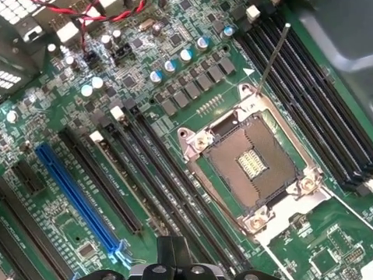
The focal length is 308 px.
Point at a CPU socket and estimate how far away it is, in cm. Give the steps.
Location: (255, 161)
Opposite edges: (217, 117), (291, 219)
Span in pixels = √((291 - 217)² + (219 - 117)²) = 126 px
Real span ≈ 8.9 cm
Depth = focal length × real span / span in pixels = 308 × 8.9 / 126 = 21.8 cm
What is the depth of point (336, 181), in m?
0.23
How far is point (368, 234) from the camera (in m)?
0.23
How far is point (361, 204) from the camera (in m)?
0.23
